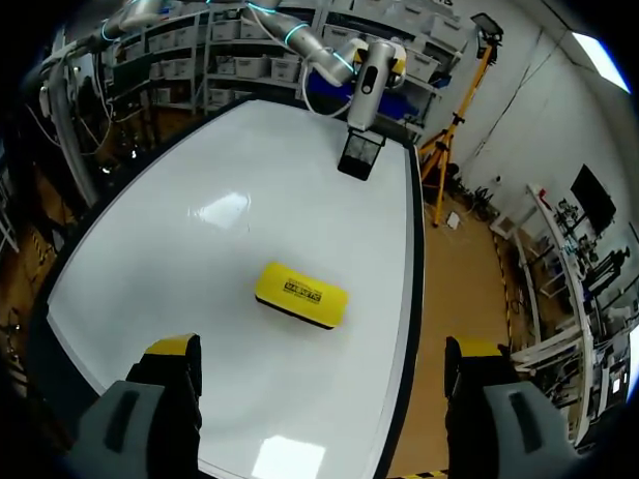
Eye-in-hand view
Q: What's the as-the-crow-flies distance from the eraser at (300, 294) to the board at (194, 250)?
a: 0.087 m
b: 0.044 m
c: 0.336 m
d: 0.171 m
A: d
Q: checking depth order, the point at (233, 324) or the board at (194, 250) nearer the camera?
a: the point at (233, 324)
b: the board at (194, 250)
A: a
Q: Looking at this photo, what's the depth of the point at (313, 246)?
a: 0.332 m
b: 0.234 m
A: a
Q: Which has the larger distance to the camera, the point at (220, 416) or the point at (309, 250)?
a: the point at (309, 250)
b: the point at (220, 416)
A: a
Q: So how far away from us is the eraser at (300, 294) in this picture?
a: 0.140 m
b: 0.256 m
c: 0.467 m
A: b
Q: Where along the depth axis is the point at (398, 397), counting from the camera?
a: 0.216 m
b: 0.128 m
A: a
Q: Along the viewing direction, how far away is the point at (405, 372)?
a: 0.476 m
b: 0.950 m
c: 0.238 m
A: c
Q: Where along the depth axis is the point at (401, 248), counting from the camera?
a: 0.926 m
b: 1.470 m
c: 0.584 m
d: 0.368 m
A: d
